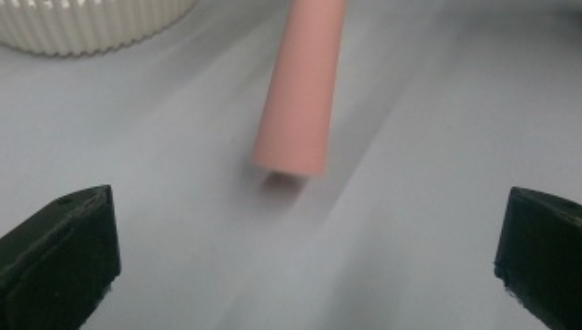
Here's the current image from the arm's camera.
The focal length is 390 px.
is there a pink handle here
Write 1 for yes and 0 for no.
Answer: 1
